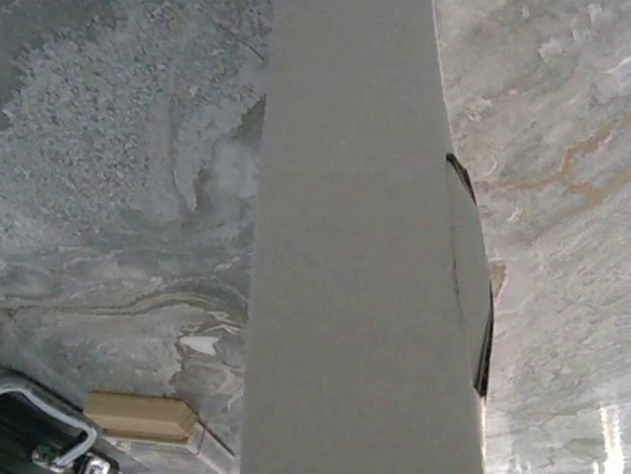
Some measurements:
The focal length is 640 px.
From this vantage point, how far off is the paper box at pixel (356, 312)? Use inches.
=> ~3.1 inches
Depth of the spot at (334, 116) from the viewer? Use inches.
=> ~3.7 inches
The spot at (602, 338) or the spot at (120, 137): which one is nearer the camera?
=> The spot at (120, 137)
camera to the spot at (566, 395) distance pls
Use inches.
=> ~11.0 inches
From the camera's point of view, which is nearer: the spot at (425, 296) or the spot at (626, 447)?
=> The spot at (425, 296)
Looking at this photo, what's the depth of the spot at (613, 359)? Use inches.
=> ~9.6 inches
